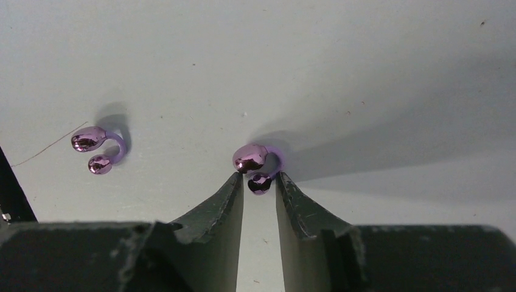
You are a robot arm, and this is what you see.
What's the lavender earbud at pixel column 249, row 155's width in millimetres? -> 22 mm
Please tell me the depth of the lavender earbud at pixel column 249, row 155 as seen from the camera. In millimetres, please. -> 139 mm
